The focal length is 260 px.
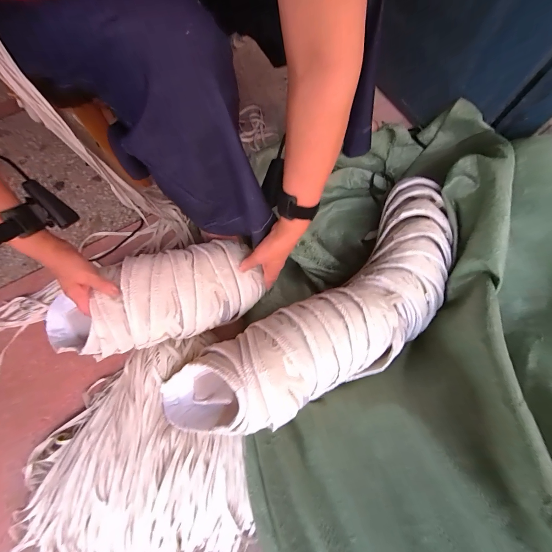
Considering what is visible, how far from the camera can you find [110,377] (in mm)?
518

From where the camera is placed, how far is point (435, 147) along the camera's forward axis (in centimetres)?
65.3

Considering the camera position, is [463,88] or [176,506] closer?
[176,506]

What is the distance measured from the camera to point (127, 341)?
1.359 feet

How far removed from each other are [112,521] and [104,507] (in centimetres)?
2.5

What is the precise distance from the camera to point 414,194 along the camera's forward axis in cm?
51.9

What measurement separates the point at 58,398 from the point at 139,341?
28.3 cm

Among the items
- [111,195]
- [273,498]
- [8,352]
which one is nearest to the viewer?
[273,498]

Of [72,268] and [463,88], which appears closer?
[72,268]

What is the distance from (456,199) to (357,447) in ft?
1.590

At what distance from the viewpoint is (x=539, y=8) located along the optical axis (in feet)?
1.399

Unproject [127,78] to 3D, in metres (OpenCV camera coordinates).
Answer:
(-0.112, -0.149, 0.194)

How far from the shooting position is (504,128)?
1.910 ft

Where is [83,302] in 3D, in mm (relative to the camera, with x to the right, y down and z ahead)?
(-291, 40, 392)

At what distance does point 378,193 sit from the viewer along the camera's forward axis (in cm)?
63.9

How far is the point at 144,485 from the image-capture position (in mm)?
402

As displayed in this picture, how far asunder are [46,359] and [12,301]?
0.537 ft

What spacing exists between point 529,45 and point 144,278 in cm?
76.8

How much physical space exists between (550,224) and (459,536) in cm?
48.4

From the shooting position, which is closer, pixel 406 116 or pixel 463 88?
pixel 463 88

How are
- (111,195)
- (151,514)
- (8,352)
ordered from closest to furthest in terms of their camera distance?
(151,514) < (8,352) < (111,195)

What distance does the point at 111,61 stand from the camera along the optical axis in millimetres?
193

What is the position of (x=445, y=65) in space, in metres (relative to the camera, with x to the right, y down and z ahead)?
(0.380, -0.473, 0.581)
